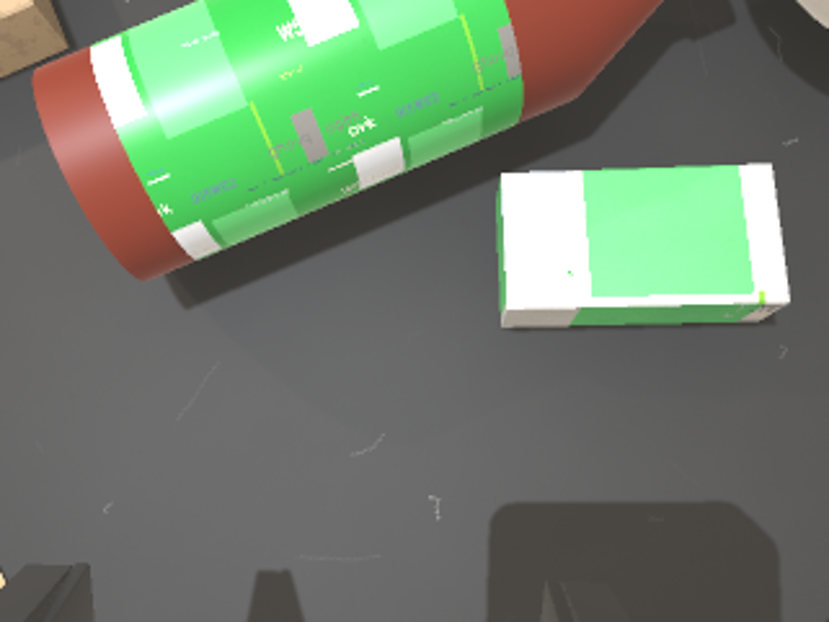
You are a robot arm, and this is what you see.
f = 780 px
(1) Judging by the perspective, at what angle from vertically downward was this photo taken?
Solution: 14°
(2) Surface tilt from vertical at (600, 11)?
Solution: 34°
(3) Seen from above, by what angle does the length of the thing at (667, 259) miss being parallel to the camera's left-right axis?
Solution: 1°
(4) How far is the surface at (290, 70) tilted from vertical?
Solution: 69°
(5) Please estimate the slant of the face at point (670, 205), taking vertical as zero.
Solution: 90°
